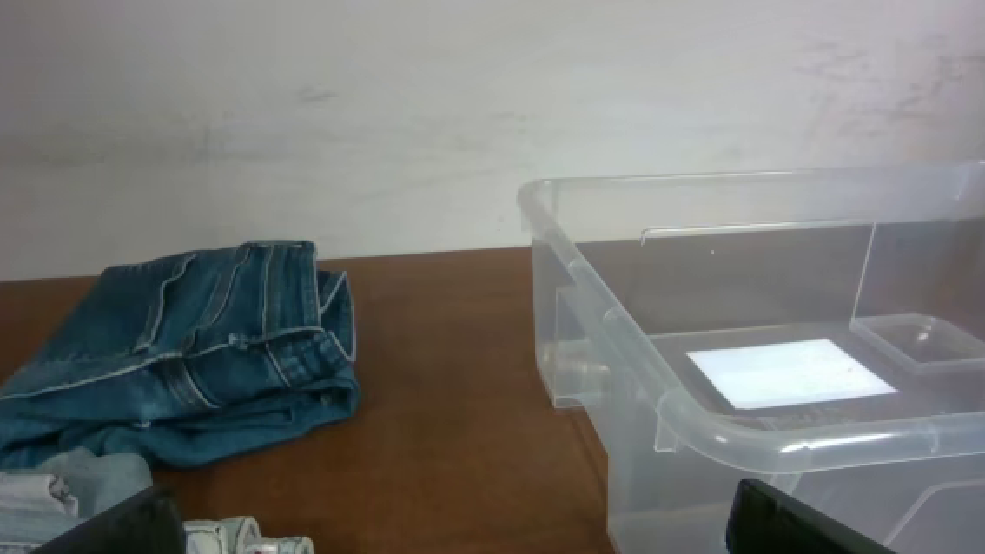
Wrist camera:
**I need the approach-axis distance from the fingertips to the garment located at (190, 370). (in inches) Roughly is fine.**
Estimated 8 in.

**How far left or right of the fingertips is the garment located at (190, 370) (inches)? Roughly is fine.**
6 in to the left.

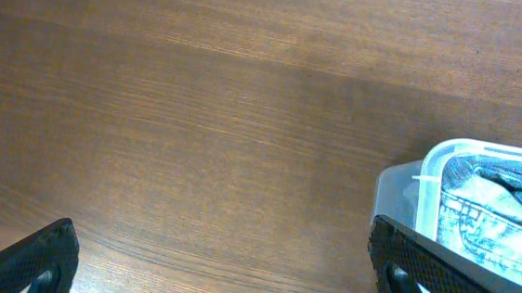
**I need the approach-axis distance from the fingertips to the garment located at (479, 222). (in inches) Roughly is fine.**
Estimated 4 in.

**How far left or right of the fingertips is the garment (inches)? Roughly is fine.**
7 in to the right.

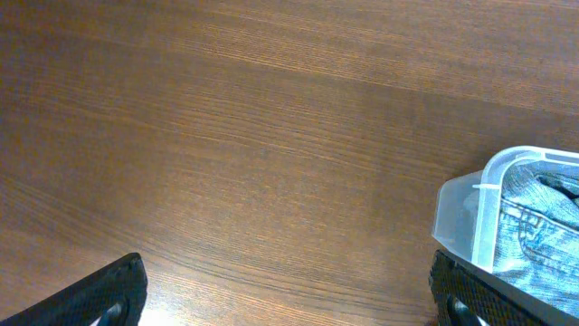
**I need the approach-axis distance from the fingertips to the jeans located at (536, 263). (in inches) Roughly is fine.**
Estimated 4 in.

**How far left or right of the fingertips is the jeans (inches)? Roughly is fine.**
7 in to the right.

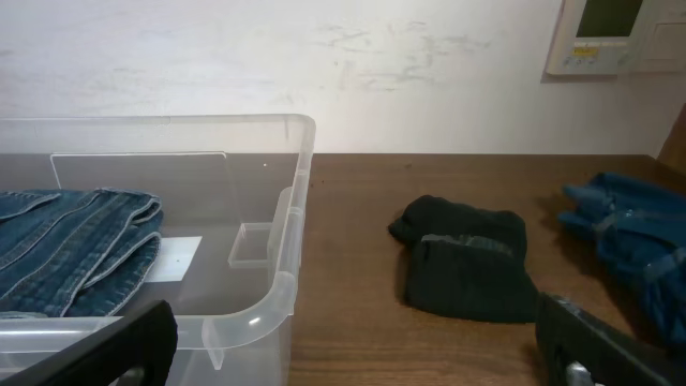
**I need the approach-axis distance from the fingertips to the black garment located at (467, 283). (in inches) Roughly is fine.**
Estimated 7 in.

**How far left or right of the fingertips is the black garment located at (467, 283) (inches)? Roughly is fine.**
4 in to the right.

